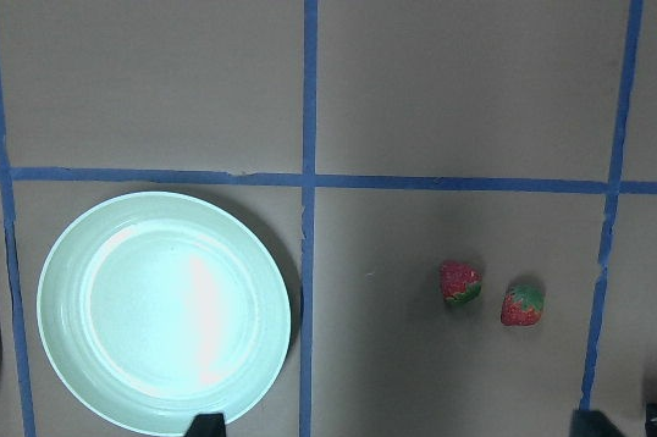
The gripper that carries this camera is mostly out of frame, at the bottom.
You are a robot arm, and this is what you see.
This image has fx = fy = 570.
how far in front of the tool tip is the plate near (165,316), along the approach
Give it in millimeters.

300 mm

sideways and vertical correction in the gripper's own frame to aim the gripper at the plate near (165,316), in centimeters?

Left by 17.3 cm, down by 4.6 cm

